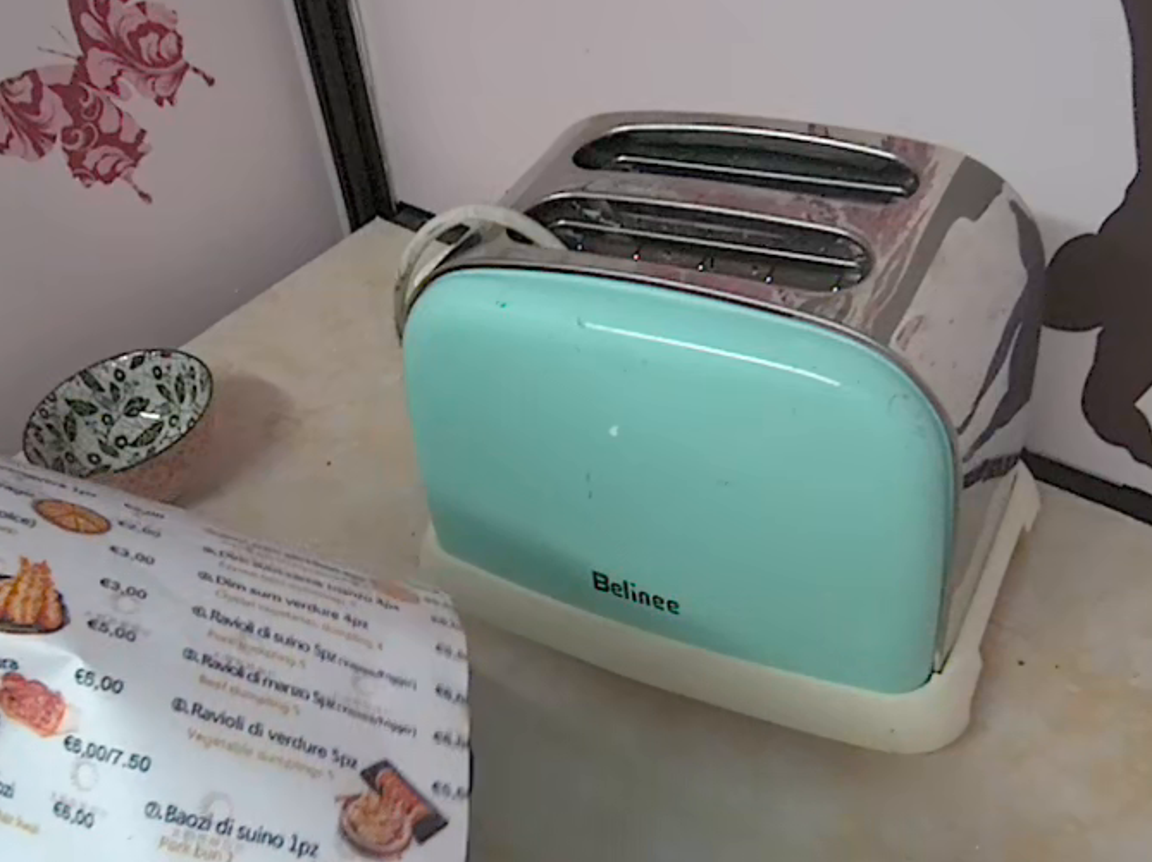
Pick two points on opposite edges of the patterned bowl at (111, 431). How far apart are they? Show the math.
Physical size ≈ 9.5 cm
Opposite edges: (49, 393), (194, 431)
Apparent size = √((194 − 49)² + (431 − 393)²) = 150 px
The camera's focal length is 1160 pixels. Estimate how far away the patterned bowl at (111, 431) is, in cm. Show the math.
Depth = focal length × physical size / apparent size = 1160 × 9.5 / 150 = 73.5 cm
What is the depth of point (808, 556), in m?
0.46
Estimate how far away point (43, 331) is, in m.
0.84
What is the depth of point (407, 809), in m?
0.23
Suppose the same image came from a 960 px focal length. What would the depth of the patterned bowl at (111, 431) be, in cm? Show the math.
Depth = focal length × physical size / apparent size = 960 × 9.5 / 150 = 60.8 cm
